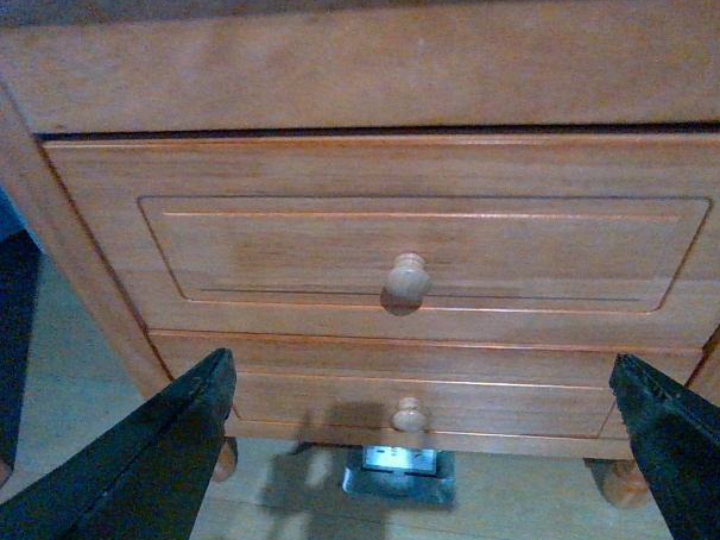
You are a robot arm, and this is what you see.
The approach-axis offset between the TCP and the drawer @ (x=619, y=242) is 149 millimeters.
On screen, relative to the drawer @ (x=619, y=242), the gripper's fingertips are lower.
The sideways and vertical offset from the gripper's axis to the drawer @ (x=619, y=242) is 120 millimeters right and 44 millimeters down.
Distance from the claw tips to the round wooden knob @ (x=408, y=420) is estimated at 278 millimeters.
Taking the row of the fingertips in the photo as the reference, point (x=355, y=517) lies below it.
